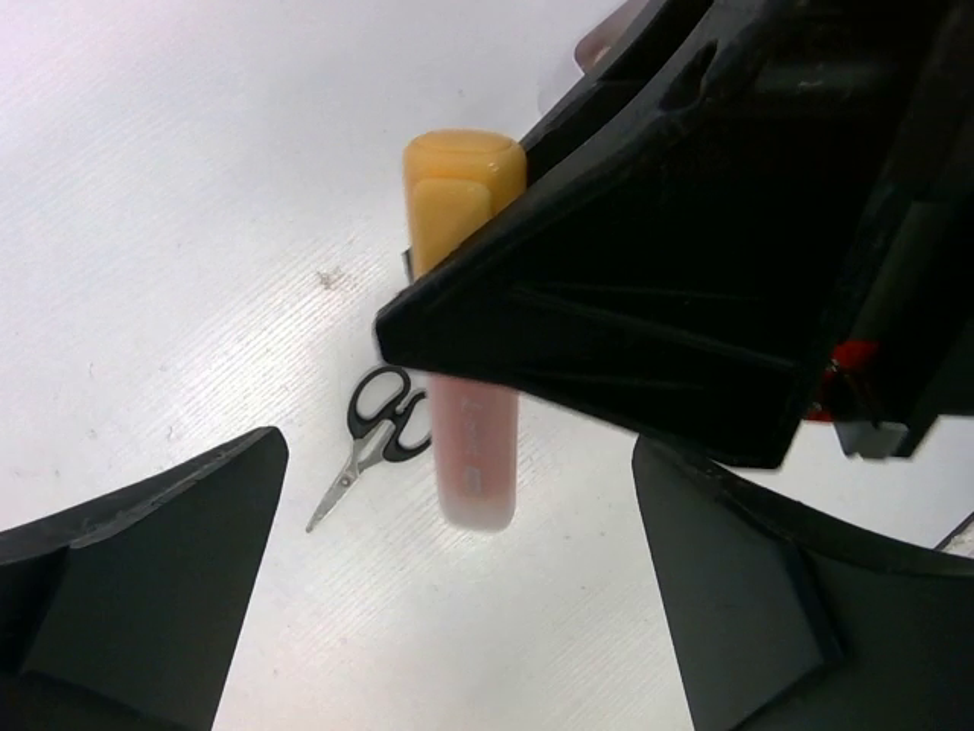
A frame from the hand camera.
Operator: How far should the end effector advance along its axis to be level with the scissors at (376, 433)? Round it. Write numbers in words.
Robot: thirteen centimetres
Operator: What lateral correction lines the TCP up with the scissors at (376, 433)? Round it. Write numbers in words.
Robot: left: six centimetres
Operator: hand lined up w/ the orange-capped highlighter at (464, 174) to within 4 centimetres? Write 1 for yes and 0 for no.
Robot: 0
